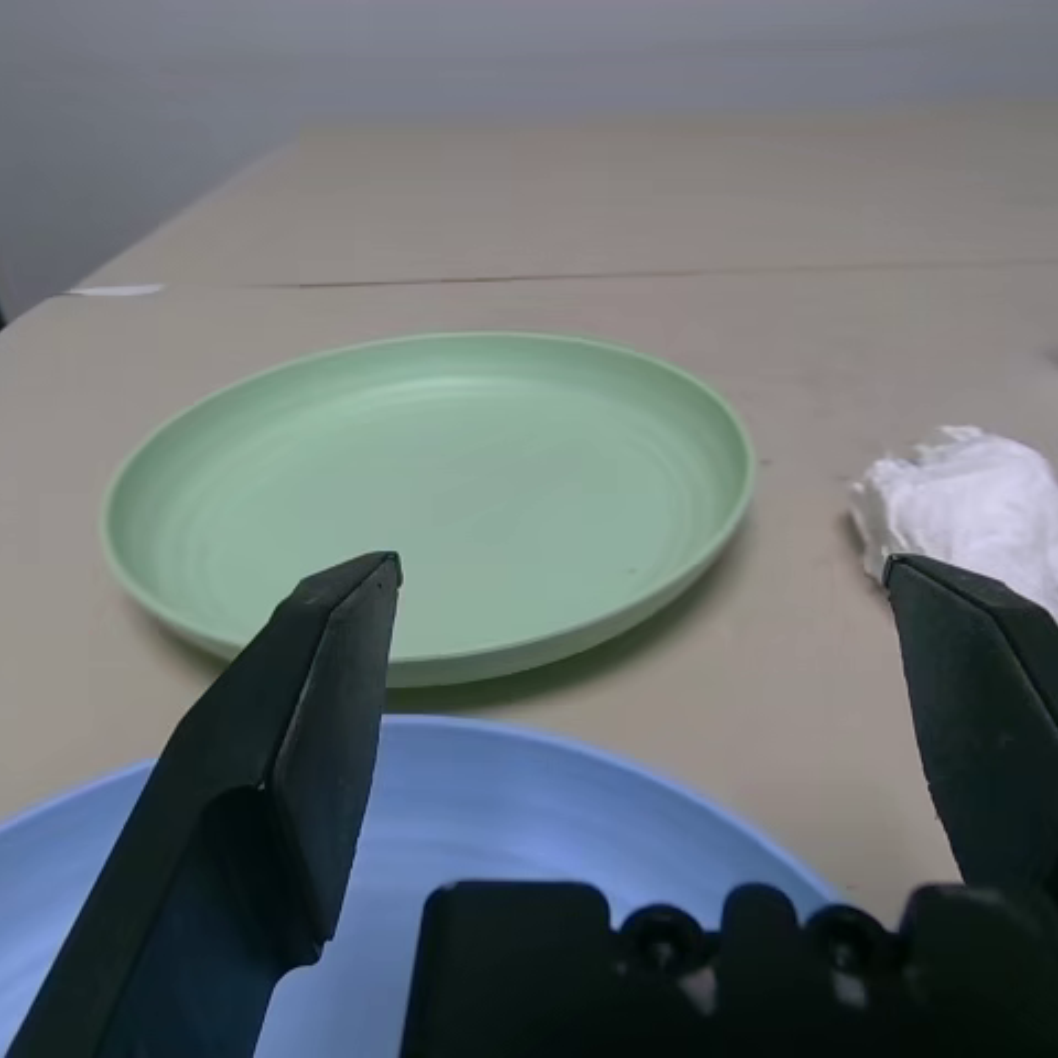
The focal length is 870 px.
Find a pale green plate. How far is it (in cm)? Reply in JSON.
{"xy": [430, 486], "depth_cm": 29.9}
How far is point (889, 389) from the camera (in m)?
0.371
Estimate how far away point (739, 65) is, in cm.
103.8
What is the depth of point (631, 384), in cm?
34.5
